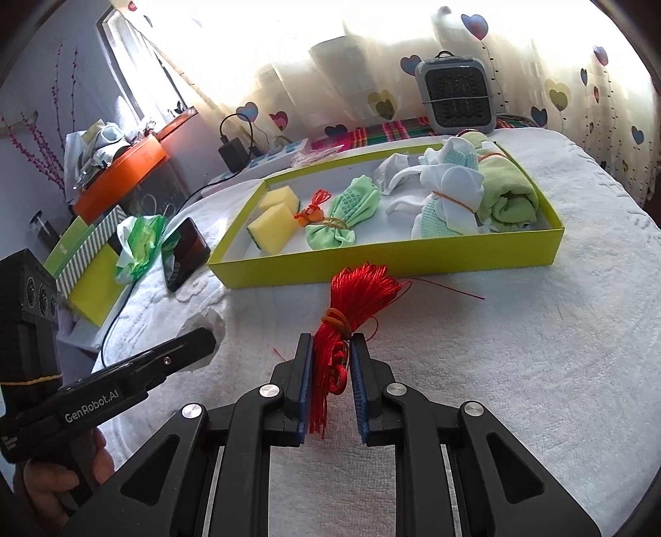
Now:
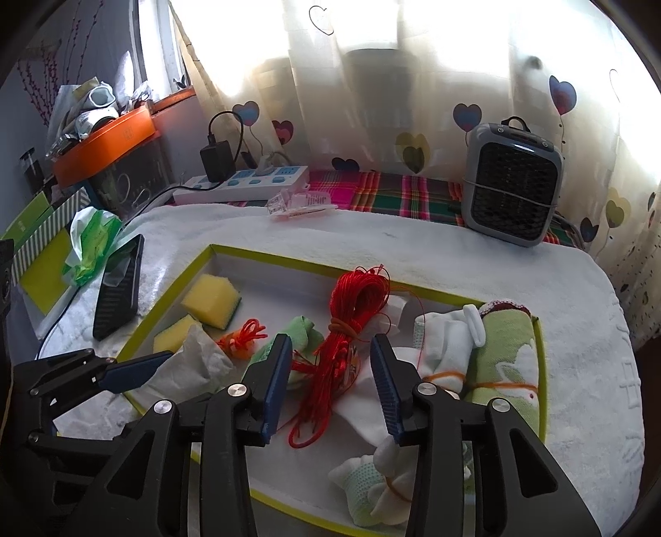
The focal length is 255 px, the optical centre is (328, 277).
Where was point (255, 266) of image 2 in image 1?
[303, 179]
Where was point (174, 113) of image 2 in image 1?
[178, 135]
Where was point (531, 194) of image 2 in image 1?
[471, 93]
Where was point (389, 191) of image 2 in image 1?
[376, 135]
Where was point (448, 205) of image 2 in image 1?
[421, 129]
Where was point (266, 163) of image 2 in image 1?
[275, 145]
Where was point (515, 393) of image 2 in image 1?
[490, 157]
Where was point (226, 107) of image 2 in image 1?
[229, 113]
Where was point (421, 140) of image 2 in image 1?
[386, 94]
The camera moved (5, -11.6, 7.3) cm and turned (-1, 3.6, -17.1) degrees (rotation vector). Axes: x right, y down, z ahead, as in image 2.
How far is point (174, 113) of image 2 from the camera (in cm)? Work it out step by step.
Same point in image 1: (178, 135)
Lens distortion: too large to triangulate
Depth ≈ 39.3 cm
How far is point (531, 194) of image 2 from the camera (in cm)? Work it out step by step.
Same point in image 1: (471, 93)
Lens distortion: too large to triangulate
Depth ≈ 19.4 cm
